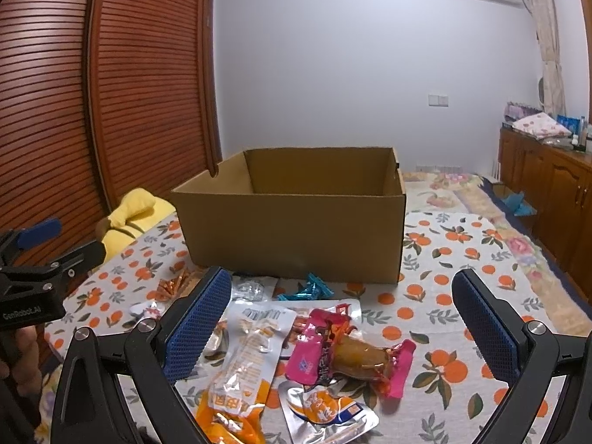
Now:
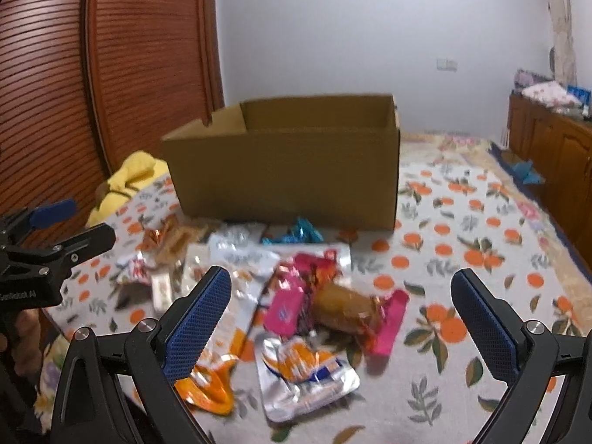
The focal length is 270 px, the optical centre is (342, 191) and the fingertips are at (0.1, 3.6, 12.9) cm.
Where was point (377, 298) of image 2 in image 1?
[389, 350]
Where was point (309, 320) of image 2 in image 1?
[329, 370]
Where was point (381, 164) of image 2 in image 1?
[387, 226]
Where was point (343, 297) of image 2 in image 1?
[359, 350]
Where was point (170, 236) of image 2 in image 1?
[184, 287]
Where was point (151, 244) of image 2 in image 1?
[166, 295]
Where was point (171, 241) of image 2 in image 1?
[185, 292]
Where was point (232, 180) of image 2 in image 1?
[243, 236]
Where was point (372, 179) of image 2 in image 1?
[379, 239]
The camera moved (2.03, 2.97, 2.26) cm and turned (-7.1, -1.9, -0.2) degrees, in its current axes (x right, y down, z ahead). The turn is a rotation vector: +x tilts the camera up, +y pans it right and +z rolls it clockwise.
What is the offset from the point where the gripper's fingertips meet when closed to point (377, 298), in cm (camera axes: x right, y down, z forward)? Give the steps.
In image 1: (389, 350)
Lens distortion: too large to triangulate
Depth: about 19.3 cm
Right of the camera: about 2.7 cm
Down from the camera: about 8.1 cm
From the fingertips = (right, down, depth) - fingertips = (2.7, 8.1, 19.3) - (0.1, 3.6, 12.9) = (2.6, 4.5, 6.4) cm
Between the fingers? no
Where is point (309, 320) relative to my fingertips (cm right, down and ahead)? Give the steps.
In image 1: (329, 370)
Lens distortion: large, but it has little effect on this depth
Corrected for the turn = (329, 370) rotated by (7.1, 1.9, 0.2) degrees = (338, 325)
Parallax in x = 338 - 309 = 29 px
Pixels from centre = 338 - 342 = -4 px
Depth = (focal length * move right - pixels from centre * move ahead) / parallax = (270 * 2.03 - (-4) * 2.26) / 29 = (548.1 - (-9.04)) / 29 = 557.14 / 29 = 19.2 cm
Right of the camera: about -2.5 cm
Down from the camera: about 10.0 cm
From the fingertips = (right, down, depth) - fingertips = (-2.5, 10.0, 19.2) - (0.1, 3.6, 12.9) = (-2.6, 6.4, 6.3) cm
Between the fingers? no
